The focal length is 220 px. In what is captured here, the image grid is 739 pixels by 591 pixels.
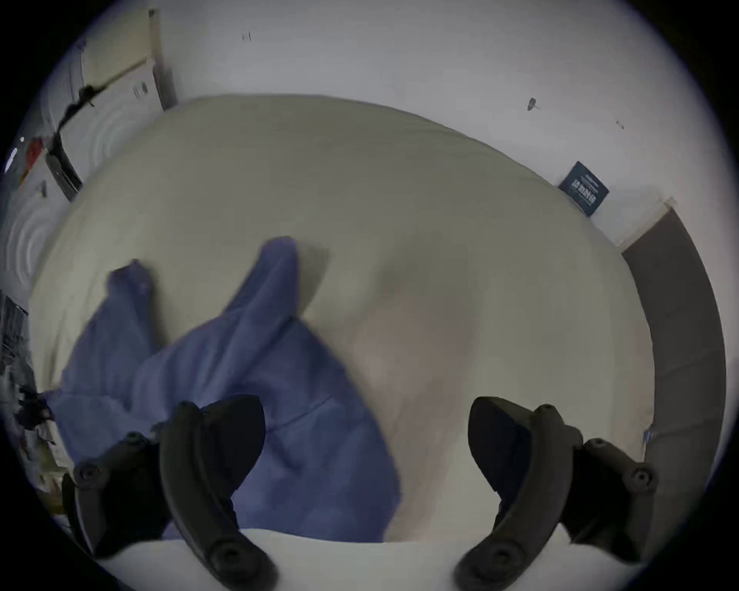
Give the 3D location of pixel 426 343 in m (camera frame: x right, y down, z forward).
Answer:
(0.049, 0.041, 0.181)

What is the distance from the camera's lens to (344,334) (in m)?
0.17

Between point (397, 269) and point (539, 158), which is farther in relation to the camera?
point (539, 158)

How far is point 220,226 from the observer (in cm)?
19.6

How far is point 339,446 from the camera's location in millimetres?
139

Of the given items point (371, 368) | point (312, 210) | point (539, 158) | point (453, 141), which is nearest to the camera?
point (371, 368)

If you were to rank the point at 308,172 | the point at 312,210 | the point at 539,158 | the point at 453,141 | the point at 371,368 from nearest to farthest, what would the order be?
the point at 371,368 < the point at 312,210 < the point at 308,172 < the point at 453,141 < the point at 539,158

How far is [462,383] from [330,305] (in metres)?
0.13

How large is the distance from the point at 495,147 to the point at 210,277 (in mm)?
754

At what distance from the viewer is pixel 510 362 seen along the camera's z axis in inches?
7.30

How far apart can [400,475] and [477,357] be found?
0.404ft

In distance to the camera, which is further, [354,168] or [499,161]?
[499,161]

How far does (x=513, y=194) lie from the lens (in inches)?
13.00

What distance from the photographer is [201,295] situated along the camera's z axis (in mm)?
163

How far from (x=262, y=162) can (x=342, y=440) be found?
0.34m

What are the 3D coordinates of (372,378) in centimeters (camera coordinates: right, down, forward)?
(0.2, 6.4, 16.2)

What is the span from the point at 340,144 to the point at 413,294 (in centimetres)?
27.6

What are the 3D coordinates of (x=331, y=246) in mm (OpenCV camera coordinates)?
(-37, -48, 206)

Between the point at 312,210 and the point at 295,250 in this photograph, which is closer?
the point at 295,250

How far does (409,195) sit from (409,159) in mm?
102

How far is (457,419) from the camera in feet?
0.51

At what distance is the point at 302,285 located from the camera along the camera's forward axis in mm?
185

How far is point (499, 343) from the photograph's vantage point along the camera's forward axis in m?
0.19
